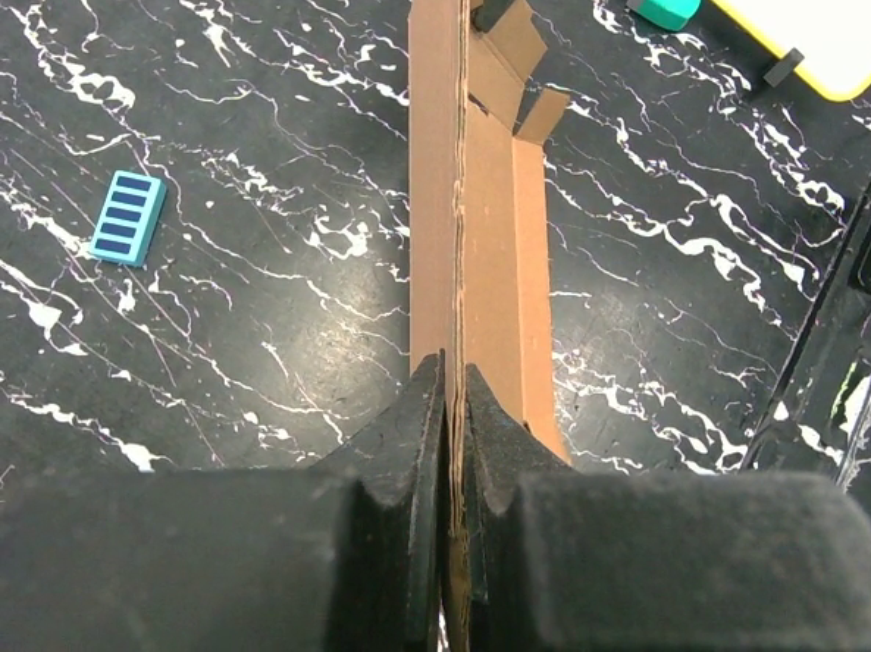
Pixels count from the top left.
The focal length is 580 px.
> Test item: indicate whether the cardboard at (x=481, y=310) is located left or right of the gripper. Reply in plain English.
Right!
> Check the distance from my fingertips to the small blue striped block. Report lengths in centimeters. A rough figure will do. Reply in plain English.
About 31 cm.
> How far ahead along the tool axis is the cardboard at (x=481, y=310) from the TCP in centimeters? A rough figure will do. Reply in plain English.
It's 12 cm.
